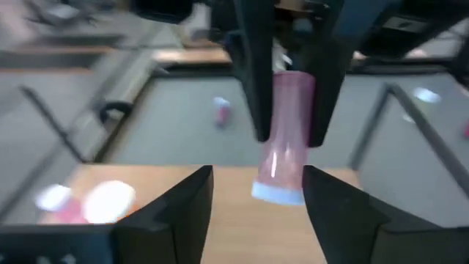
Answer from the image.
- If I drag the white cap @ <110, 200> straight toward the pink bottle @ <277, 188>, which way does it move in the image, left or right?
- right
- If objects are stored in an array ordered by image column, with index 0 at the left, which gets the last index: the pink bottle @ <277, 188> or the white cap @ <110, 200>?
- the pink bottle
- A laser rangefinder at the camera fires one pulse that strikes both the white cap @ <110, 200> and the pink bottle @ <277, 188>. Does the reflection off the white cap @ <110, 200> come back later?
- yes
